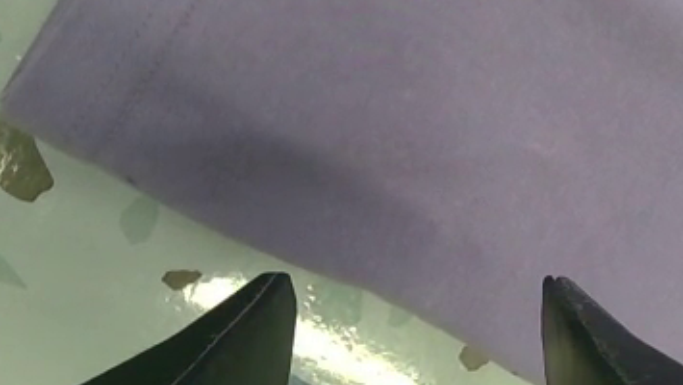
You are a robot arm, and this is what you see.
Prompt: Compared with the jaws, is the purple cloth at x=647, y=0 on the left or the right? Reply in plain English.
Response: Right!

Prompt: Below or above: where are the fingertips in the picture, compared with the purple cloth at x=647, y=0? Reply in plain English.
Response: In the picture, the fingertips are below the purple cloth at x=647, y=0.

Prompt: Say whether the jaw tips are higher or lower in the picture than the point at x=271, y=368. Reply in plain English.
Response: The jaw tips are higher in the picture.

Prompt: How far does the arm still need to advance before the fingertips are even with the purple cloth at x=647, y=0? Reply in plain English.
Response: About 0.095 metres along the axis.

